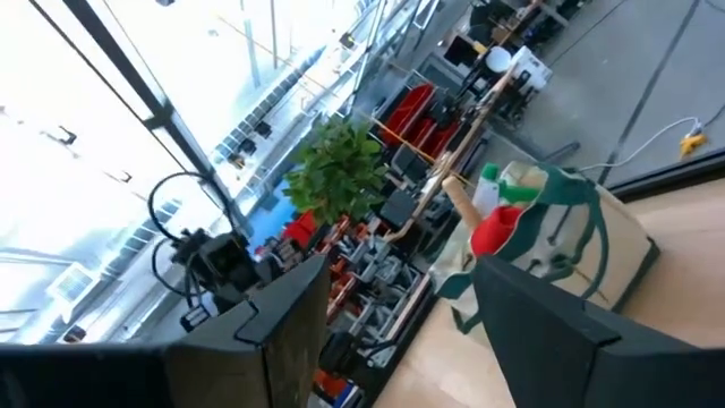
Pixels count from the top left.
I need to know: is point (337, 168) over 0.4 metres from the camera? Return a boolean.
=> true
Straight-line distance, point (136, 222) to point (216, 53)?
=> approximately 2.1 metres
distance from camera to point (281, 50)?
=> approximately 4.5 metres
Is point (281, 212) less than 9.9 metres from the camera? Return a boolean.
=> true
